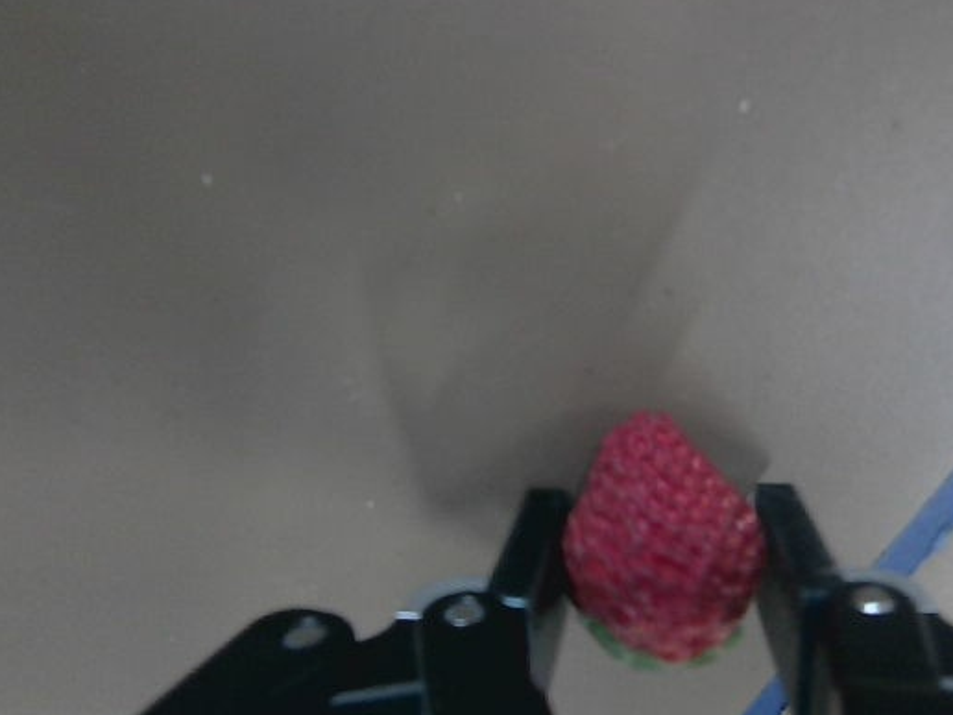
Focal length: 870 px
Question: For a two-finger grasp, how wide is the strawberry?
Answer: Approximately 3.3 cm.

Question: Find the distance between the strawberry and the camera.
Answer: The depth is 12.8 cm.

